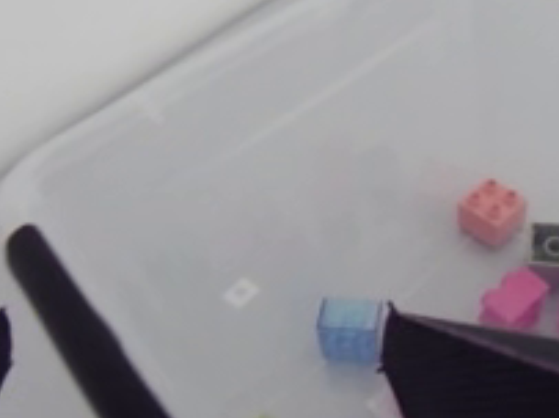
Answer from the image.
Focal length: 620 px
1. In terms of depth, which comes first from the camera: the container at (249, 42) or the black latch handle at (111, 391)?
The closer one is the black latch handle.
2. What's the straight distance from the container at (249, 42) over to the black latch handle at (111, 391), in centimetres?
~16.0 cm
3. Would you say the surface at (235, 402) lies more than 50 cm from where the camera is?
no
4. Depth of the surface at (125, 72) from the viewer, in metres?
The depth is 0.583 m.
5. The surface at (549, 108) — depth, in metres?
Close to 0.326 m.
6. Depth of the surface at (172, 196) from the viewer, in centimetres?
Estimated at 24.9 cm.
